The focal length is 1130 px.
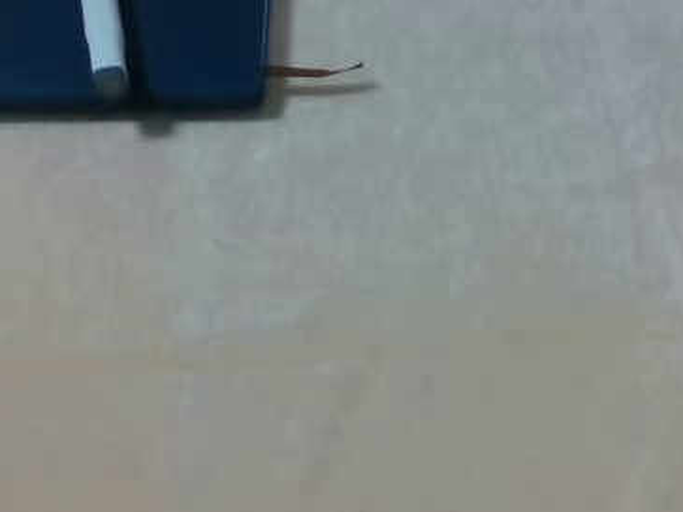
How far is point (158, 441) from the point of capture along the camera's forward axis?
0.40 meters

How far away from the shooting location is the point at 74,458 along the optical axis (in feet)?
1.31

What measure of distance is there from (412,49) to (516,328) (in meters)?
0.17

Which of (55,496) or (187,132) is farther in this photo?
(187,132)

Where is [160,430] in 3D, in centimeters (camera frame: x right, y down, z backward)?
(-6.4, 6.2, -40.5)

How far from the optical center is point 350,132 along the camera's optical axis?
500mm

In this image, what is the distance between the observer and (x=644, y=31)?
535mm

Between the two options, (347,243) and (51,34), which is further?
(51,34)

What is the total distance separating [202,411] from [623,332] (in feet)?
0.52

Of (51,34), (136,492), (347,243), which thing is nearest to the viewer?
(136,492)

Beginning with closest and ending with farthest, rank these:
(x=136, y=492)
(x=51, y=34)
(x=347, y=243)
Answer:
1. (x=136, y=492)
2. (x=347, y=243)
3. (x=51, y=34)

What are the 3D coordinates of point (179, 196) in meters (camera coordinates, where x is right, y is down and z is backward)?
(-0.068, -0.025, -0.479)

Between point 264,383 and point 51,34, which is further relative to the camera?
point 51,34

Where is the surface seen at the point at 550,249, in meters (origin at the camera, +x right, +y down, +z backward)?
(0.083, -0.003, -0.450)

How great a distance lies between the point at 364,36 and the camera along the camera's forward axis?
1.776 ft

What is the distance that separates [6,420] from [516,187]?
22.1cm

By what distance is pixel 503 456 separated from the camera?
390mm

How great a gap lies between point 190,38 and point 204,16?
0.053ft

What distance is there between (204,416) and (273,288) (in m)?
0.06

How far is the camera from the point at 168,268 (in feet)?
1.49

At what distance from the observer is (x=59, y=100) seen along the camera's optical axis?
1.651 feet

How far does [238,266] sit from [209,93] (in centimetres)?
9.0

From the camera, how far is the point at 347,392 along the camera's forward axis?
411 mm
